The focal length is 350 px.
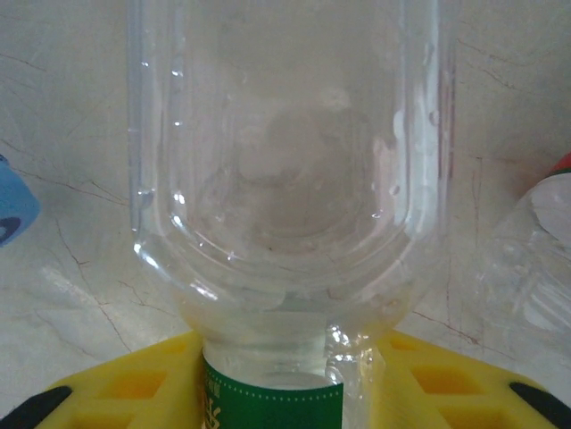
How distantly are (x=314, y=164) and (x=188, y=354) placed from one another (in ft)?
0.205

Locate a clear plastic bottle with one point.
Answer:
[285,179]

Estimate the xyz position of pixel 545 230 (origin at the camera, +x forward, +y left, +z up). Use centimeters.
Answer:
(10.7, -8.2, -0.4)

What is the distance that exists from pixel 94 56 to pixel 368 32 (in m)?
0.085

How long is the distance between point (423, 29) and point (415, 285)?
0.079 m

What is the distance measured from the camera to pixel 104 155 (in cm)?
11.0

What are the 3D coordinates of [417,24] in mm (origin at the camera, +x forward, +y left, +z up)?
(106, -41, 58)

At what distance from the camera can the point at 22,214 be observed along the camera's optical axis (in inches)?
3.35

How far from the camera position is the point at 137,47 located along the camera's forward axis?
10.8 cm

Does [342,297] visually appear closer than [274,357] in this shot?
No

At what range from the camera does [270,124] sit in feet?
0.349

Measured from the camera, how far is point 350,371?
68mm

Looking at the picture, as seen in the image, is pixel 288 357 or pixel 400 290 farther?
pixel 400 290

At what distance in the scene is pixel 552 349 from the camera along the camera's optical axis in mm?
111

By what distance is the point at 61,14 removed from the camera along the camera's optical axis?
10.8 centimetres

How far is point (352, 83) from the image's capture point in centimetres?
10.7

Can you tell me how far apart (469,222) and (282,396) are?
0.080 meters
